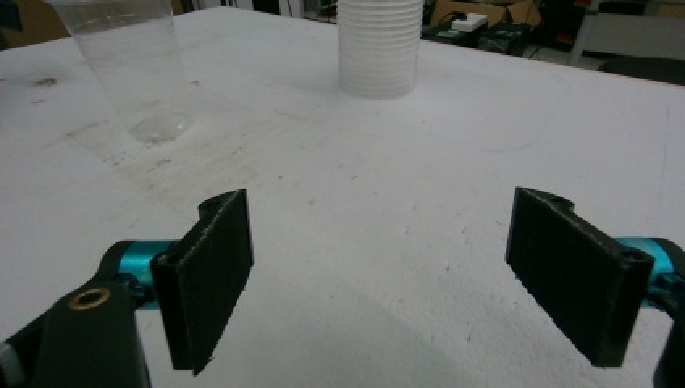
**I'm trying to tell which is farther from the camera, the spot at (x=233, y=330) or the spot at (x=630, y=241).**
spot at (x=233, y=330)

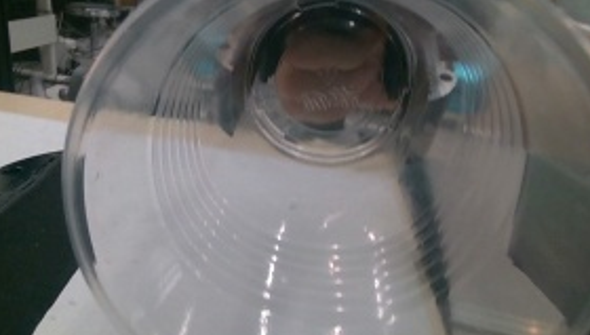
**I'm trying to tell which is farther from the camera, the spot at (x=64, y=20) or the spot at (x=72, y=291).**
spot at (x=64, y=20)

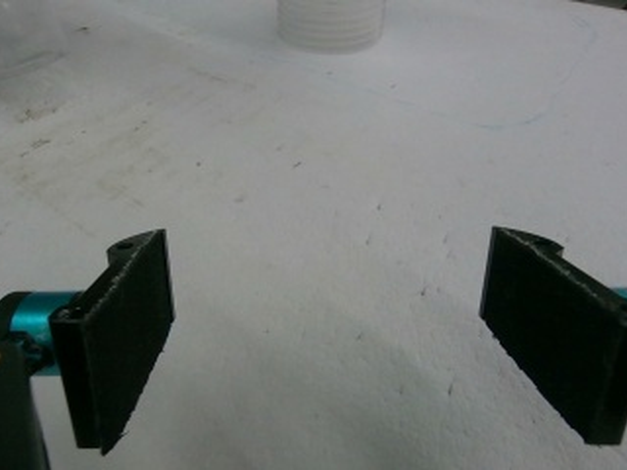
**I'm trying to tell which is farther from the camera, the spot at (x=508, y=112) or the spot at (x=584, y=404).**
spot at (x=508, y=112)

